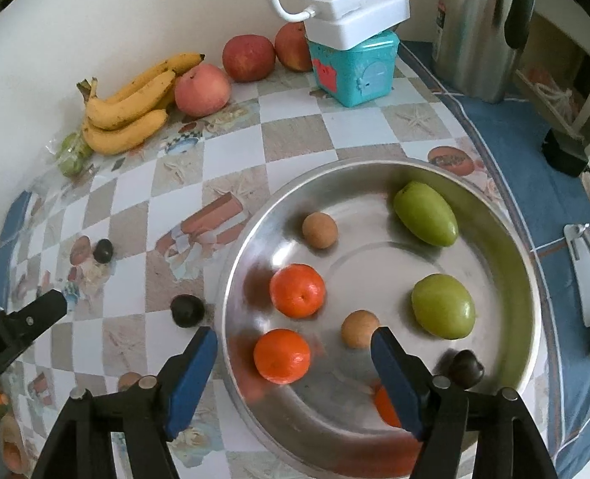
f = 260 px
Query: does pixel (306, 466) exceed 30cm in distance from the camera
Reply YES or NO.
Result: NO
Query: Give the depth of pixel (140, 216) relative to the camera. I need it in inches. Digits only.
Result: 9.7
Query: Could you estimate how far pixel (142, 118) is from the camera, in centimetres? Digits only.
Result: 27.8
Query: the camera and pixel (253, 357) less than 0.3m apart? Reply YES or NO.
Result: YES
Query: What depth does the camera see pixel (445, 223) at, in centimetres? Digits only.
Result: 16.2
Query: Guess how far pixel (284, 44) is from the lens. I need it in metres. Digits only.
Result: 0.271
